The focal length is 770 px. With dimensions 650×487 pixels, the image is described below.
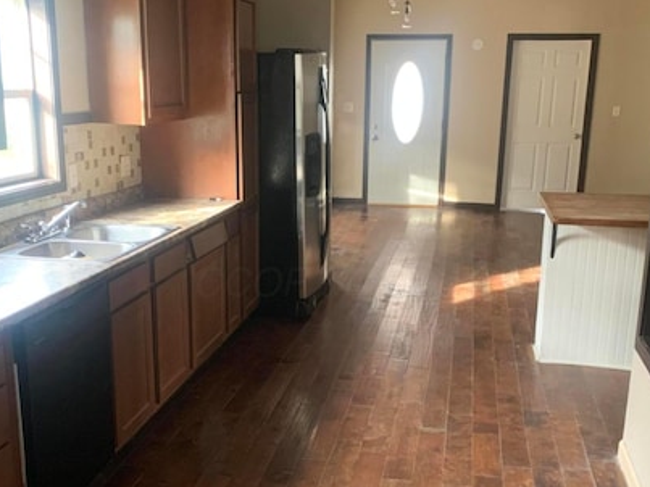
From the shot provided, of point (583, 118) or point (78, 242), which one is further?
point (583, 118)

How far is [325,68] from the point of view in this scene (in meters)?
5.19

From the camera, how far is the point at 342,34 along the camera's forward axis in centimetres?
901

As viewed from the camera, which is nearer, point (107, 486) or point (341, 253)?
point (107, 486)

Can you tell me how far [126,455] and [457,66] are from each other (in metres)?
6.85

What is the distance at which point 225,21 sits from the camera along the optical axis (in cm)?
428

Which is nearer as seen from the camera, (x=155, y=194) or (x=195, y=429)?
(x=195, y=429)

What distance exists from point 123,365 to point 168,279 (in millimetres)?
552

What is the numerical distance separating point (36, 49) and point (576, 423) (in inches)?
119

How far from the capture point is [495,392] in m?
3.97

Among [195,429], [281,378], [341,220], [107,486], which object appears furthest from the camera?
[341,220]

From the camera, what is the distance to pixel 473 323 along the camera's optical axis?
5.07 meters

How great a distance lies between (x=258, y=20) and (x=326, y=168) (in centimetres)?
118

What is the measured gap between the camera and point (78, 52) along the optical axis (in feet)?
12.2

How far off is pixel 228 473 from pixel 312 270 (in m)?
2.26

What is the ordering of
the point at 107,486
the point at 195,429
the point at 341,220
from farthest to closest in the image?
the point at 341,220
the point at 195,429
the point at 107,486

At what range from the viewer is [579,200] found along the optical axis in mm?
4485

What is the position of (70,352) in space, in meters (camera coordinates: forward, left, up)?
(2.57, 0.86, -0.37)

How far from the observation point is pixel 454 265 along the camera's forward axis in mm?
6628

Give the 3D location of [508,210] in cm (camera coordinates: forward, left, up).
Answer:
(916, -215, 38)

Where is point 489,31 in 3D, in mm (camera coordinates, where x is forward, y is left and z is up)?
(8763, -1815, 2340)

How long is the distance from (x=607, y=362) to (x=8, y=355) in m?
3.27

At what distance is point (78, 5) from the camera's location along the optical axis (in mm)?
3703
